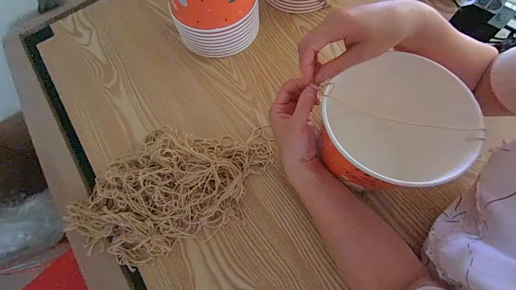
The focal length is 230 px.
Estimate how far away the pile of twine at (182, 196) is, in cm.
34.2
